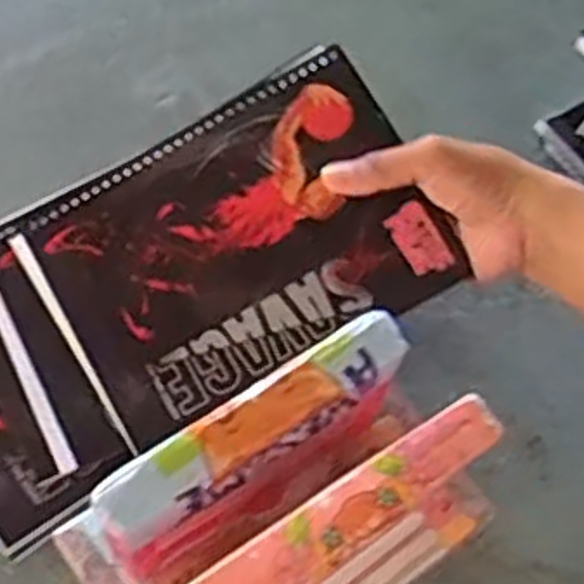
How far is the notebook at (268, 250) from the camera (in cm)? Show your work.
Edge pixels: (60, 333), (400, 139)
Real size ≈ 20.4 cm
Size in pixels = √((400 − 60)² + (333 − 139)²) = 391 px
Focal length ≈ 1010 px
Depth = focal length × real size ÷ size in pixels = 1010 × 20.4 ÷ 391 = 52.7 cm
